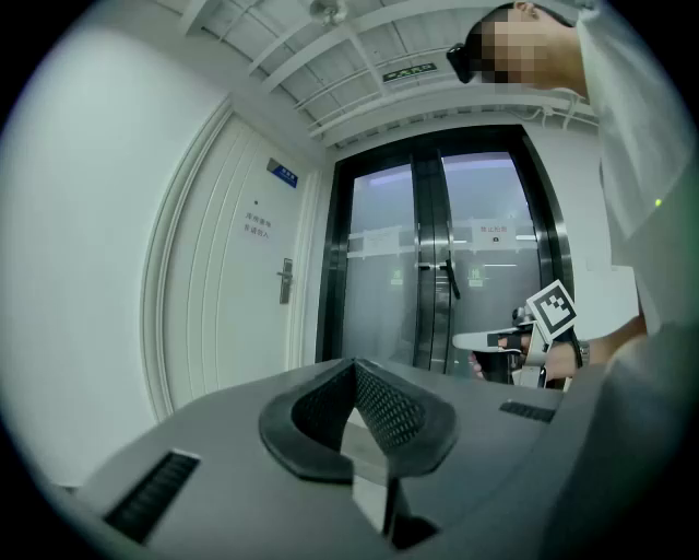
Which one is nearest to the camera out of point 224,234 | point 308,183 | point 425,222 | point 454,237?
point 224,234

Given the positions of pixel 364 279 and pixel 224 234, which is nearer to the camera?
pixel 224 234

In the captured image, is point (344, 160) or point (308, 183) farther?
point (344, 160)

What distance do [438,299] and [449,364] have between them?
1.494 ft

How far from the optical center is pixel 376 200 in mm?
1461

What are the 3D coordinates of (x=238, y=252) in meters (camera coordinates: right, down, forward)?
(-0.671, -0.159, 0.873)

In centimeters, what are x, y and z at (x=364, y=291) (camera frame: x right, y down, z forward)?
(11.6, 10.9, 138.7)

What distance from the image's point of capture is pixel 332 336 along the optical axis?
1463 mm

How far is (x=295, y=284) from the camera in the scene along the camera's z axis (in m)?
1.231

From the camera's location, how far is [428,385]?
7.0cm

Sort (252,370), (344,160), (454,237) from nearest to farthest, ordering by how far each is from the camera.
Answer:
1. (252,370)
2. (454,237)
3. (344,160)

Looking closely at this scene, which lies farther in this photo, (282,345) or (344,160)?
(344,160)

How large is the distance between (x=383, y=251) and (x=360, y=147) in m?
1.242

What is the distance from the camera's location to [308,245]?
4.310ft

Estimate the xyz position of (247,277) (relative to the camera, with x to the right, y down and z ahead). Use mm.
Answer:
(-639, -9, 925)

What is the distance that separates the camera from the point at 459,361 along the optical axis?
0.907 metres

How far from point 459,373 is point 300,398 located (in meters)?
1.255

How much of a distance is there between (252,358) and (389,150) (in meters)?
2.092

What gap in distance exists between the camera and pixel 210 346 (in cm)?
70.9

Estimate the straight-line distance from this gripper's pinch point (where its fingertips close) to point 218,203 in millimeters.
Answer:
1095

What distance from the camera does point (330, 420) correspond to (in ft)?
0.246

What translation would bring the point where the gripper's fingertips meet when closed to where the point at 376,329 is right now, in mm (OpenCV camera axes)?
(198, 358, 1172)

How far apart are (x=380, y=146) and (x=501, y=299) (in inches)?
68.12

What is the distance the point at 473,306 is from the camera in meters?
0.938

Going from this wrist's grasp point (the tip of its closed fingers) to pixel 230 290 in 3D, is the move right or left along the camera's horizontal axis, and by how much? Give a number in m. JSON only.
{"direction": "left", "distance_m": 0.702}

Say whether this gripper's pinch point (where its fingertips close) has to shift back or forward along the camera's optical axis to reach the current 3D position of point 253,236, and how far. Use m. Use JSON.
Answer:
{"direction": "forward", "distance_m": 0.845}

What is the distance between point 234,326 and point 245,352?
188 mm
